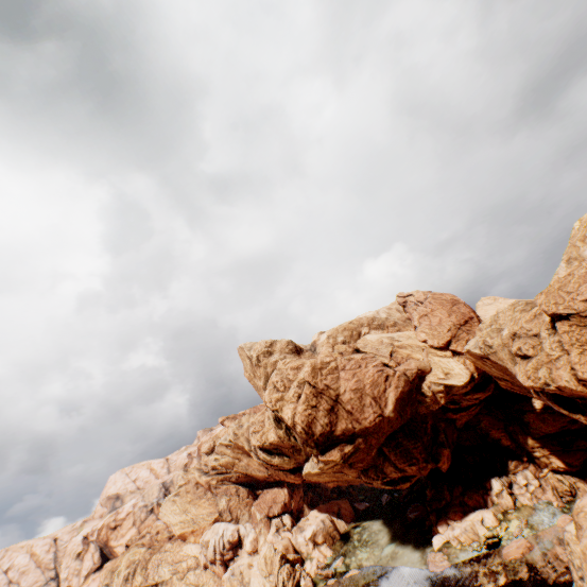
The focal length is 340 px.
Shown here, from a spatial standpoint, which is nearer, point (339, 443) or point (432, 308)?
point (339, 443)

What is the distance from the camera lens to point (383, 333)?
222 feet

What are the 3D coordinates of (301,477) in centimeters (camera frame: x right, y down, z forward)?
(184, 4222, 7825)

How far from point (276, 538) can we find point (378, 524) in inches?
831

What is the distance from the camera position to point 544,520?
5191 cm

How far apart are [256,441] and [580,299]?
61062mm

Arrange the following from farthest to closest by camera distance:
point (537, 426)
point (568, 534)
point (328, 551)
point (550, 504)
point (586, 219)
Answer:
point (328, 551), point (537, 426), point (550, 504), point (586, 219), point (568, 534)

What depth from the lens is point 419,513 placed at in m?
64.6

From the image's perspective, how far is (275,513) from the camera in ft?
247

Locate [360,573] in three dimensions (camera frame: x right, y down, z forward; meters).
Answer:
(11.51, 48.74, 59.83)

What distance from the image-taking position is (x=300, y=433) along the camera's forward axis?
5067 centimetres

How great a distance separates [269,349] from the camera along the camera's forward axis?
2550 inches

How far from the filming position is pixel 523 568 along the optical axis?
139 feet

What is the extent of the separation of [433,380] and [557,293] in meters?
26.5

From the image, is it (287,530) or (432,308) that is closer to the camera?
(432,308)

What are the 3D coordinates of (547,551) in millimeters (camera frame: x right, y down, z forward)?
(31705, 32419, 44151)

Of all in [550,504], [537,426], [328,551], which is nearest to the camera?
[550,504]

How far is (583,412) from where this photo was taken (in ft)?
110

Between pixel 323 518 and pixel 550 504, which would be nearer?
pixel 550 504

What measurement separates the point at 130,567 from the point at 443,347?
86.5m

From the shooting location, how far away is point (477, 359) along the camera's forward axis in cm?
5265

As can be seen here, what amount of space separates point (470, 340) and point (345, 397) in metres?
21.1

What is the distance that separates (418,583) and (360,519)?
101ft
